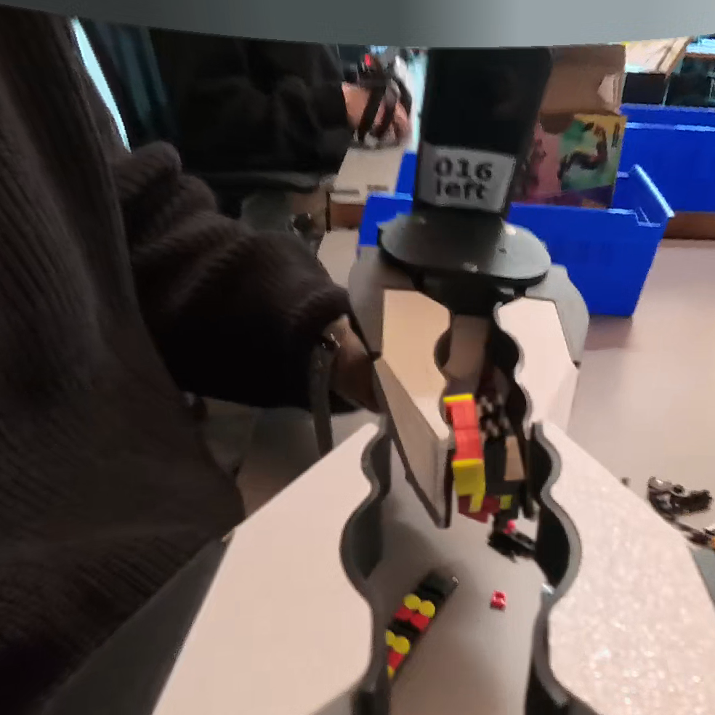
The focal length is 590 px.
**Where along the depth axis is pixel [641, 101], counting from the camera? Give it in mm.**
1028 millimetres.

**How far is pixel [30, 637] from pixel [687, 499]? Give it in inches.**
13.2 inches.

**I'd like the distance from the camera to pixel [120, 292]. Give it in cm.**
34.4 centimetres.

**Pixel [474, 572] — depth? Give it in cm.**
29.7 centimetres.

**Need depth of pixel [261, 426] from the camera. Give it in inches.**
17.1 inches.

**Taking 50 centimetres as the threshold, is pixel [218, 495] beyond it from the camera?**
No.

